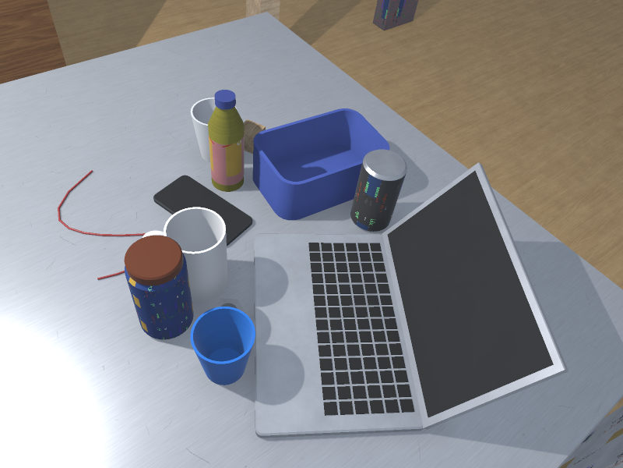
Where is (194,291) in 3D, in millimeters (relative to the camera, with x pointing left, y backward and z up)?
(157, -684, -77)

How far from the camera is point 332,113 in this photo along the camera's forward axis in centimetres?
87.7

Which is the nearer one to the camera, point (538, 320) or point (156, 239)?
point (538, 320)

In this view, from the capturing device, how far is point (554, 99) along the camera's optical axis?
2.380 meters

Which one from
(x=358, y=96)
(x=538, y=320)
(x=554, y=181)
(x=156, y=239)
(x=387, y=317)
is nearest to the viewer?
(x=538, y=320)

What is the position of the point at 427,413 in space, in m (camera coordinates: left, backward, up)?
(-0.139, -0.616, -0.215)

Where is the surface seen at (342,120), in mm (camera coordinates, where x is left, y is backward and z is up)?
(-54, -900, 200)

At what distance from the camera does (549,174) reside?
203.0 cm

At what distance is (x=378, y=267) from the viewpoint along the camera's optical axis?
29.89 inches

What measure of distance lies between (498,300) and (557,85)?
224.8 centimetres

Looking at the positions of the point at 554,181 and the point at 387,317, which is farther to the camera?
the point at 554,181

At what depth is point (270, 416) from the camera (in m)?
0.602

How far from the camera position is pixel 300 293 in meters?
0.717

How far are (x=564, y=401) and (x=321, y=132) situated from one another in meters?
0.555

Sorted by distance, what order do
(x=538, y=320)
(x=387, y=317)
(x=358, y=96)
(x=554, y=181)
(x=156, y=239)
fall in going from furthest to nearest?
(x=554, y=181)
(x=358, y=96)
(x=387, y=317)
(x=156, y=239)
(x=538, y=320)

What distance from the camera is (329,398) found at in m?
0.623

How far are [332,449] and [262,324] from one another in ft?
0.586

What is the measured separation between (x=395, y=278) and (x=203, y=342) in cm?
28.8

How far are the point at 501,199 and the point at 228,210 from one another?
0.475m

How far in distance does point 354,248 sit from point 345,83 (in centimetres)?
45.2

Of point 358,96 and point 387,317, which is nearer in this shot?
point 387,317

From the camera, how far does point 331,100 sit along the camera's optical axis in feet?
3.398

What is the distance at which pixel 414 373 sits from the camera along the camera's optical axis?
0.653 m
